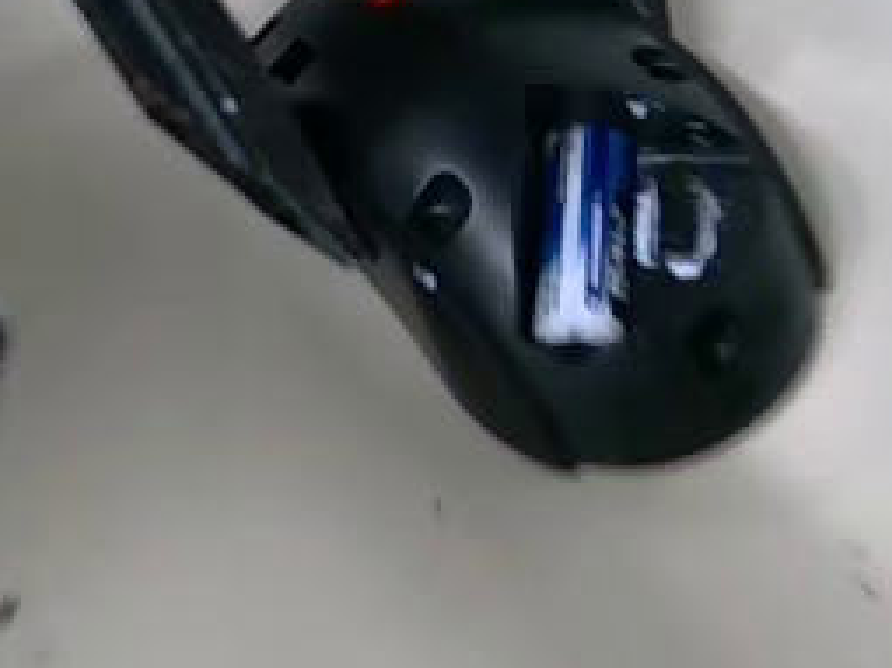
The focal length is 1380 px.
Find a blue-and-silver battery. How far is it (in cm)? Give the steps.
Pixel: (585, 155)
Endpoints: (577, 343), (591, 123)
Apparent size = sqrt((591 - 577)^2 + (343 - 123)^2) = 220 px
Actual size ≈ 3.1 cm
Depth = focal length * actual size / apparent size = 1380 * 3.1 / 220 = 19.4 cm
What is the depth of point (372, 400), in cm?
21.4
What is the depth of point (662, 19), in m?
0.212
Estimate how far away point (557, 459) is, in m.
0.195
